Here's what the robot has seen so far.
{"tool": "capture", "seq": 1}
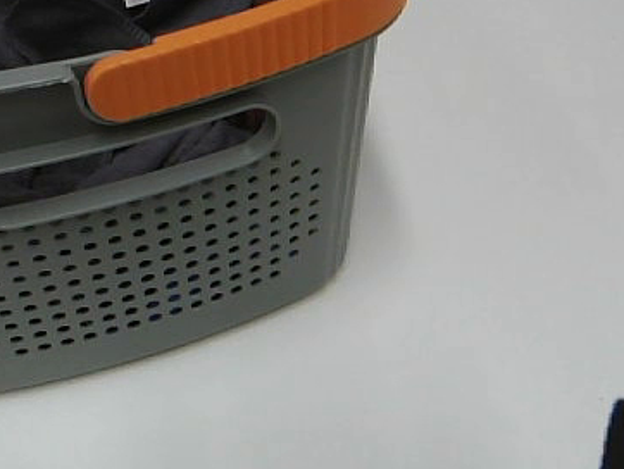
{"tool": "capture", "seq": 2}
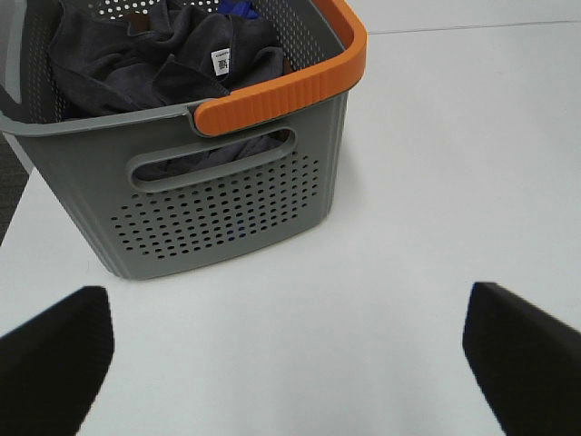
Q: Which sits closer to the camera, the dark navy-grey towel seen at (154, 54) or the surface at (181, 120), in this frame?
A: The surface at (181, 120).
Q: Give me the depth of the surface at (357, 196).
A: 47.7 centimetres.
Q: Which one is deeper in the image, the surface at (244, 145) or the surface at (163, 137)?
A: The surface at (244, 145).
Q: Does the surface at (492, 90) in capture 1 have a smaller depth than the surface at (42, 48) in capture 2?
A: No.
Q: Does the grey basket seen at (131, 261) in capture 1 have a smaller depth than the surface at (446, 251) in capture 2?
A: Yes.
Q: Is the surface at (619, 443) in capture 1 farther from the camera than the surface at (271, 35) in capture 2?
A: No.
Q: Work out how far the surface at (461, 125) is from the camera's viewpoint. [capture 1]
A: 54.5 centimetres.
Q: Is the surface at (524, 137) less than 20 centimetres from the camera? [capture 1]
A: No.
